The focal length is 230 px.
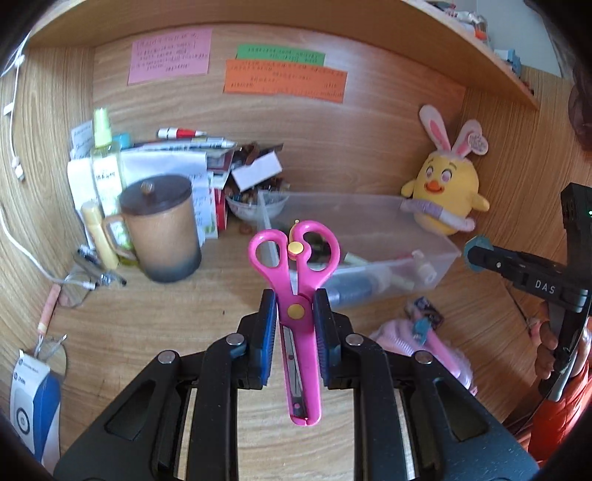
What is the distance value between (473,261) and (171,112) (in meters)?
0.470

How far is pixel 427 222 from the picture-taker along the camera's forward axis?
31.7 cm

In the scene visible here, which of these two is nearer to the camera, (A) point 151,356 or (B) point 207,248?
(A) point 151,356

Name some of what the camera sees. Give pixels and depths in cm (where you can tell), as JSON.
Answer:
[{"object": "pink scissors", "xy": [296, 292]}, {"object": "tabletop", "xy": [155, 315], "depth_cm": 21.4}]

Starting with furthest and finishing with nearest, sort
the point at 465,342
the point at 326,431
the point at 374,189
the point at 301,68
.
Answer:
1. the point at 374,189
2. the point at 301,68
3. the point at 465,342
4. the point at 326,431

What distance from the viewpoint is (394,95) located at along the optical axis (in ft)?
1.161

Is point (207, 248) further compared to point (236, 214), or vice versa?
point (236, 214)

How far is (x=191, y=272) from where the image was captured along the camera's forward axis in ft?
0.877

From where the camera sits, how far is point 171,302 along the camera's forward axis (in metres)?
0.233

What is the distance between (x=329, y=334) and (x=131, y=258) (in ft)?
0.920

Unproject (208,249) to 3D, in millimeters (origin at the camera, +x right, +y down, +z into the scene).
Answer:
(-128, 16, 318)

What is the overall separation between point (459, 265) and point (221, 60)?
0.557 m

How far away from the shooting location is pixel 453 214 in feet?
1.131

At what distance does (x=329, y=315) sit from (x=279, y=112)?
1.182 feet

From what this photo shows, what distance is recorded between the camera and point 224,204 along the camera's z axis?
1.044 ft

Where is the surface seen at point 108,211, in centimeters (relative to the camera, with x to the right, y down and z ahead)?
(-22.8, -3.3, 20.7)

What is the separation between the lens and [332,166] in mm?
428

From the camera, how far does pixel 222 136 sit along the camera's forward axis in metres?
0.350
